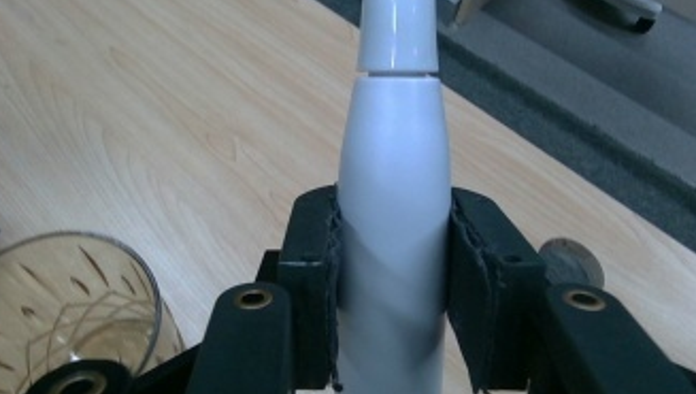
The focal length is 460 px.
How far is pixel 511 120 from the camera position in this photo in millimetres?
1244

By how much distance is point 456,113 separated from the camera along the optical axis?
1.300ft

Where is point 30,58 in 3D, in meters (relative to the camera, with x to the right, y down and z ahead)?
(-0.252, -0.110, 0.366)

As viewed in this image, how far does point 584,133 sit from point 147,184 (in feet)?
4.032

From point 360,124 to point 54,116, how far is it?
33.9 cm

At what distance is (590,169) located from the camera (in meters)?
1.187

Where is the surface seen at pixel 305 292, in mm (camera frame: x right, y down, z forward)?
(-7, 15, 74)

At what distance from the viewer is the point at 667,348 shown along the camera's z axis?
0.307 meters

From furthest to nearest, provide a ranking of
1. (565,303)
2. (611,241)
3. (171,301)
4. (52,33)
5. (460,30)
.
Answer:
(460,30)
(52,33)
(611,241)
(171,301)
(565,303)

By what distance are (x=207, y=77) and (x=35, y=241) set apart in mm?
227

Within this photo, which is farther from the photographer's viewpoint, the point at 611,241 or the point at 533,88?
the point at 533,88

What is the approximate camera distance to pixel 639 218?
0.363 metres

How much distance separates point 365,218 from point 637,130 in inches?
56.85

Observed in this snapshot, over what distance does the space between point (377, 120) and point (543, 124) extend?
1293mm

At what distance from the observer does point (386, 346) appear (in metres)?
0.091

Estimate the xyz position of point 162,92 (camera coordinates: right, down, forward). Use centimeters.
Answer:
(-14.6, -8.2, 36.5)

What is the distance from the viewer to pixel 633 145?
123.6 cm

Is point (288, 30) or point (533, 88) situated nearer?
point (288, 30)

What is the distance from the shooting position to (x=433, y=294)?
3.57 inches

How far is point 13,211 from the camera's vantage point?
11.69 inches

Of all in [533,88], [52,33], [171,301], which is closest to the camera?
[171,301]

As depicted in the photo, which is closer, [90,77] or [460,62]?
[90,77]

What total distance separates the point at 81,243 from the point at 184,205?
0.406 ft
